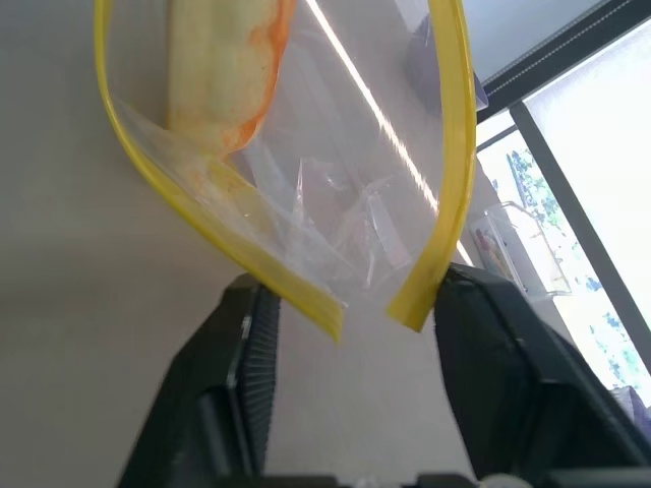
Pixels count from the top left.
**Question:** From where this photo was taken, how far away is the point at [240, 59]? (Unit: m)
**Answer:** 0.131 m

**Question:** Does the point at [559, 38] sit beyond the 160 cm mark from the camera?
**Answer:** nope

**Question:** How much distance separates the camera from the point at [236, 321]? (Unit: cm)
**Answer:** 7.3 cm

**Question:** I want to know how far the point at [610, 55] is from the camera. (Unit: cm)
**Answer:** 71.2 cm

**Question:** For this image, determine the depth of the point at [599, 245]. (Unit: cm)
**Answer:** 70.5 cm

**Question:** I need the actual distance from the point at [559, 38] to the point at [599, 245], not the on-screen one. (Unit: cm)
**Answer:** 38.4 cm

